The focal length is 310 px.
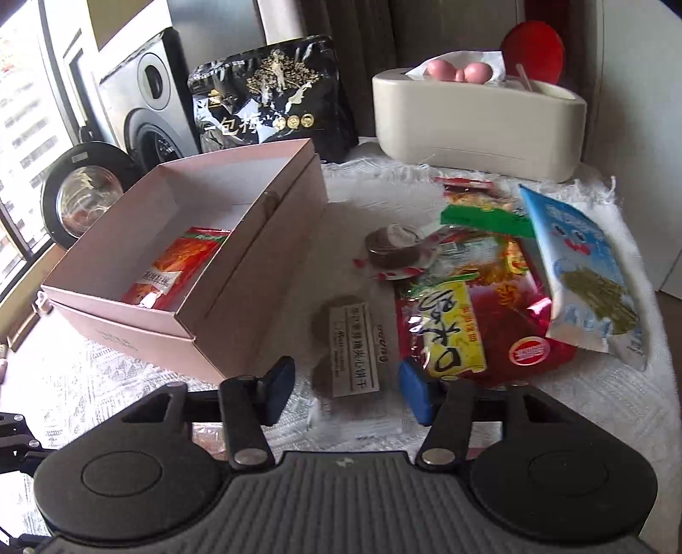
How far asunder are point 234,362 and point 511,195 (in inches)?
10.90

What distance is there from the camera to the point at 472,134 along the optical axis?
0.27m

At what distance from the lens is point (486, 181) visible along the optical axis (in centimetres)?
28.5

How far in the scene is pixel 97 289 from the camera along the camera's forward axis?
0.24 meters

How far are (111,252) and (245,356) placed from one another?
0.679 ft

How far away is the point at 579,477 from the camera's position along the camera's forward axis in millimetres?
41

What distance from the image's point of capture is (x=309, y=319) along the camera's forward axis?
20.2 cm

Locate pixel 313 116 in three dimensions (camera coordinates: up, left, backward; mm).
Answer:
(201, 36, -332)

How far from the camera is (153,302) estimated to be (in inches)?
8.92

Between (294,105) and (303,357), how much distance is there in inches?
11.94

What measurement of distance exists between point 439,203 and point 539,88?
222 millimetres

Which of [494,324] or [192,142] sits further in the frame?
[192,142]

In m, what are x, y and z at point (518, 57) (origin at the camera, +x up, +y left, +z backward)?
(0.445, -0.336, -0.422)

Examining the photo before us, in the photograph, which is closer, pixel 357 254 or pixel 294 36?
pixel 357 254

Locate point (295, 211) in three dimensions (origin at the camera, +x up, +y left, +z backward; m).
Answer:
(0.057, 0.037, -0.230)

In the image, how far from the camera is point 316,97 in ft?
1.05

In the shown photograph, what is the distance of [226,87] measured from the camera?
34.4 centimetres

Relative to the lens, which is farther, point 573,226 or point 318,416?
point 573,226

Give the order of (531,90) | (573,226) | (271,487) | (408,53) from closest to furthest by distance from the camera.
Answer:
(271,487)
(573,226)
(531,90)
(408,53)

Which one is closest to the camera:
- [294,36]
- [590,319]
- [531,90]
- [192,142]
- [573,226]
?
[590,319]

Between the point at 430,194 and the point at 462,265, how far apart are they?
0.11m

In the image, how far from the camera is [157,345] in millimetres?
155

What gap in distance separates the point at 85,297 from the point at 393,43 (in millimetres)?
743
